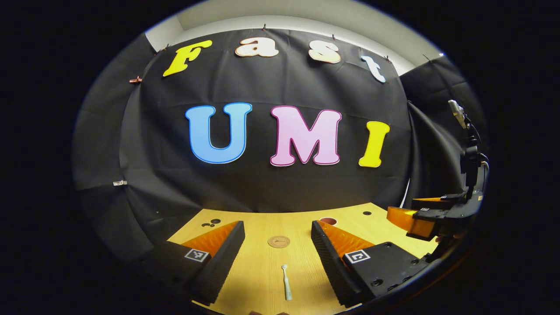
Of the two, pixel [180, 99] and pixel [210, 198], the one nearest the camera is pixel [180, 99].
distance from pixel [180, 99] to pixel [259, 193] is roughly 28 in
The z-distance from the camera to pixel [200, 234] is 18 in.
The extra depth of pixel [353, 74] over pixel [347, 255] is 21 in.
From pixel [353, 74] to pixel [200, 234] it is 49 in.
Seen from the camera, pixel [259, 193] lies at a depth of 27 in.
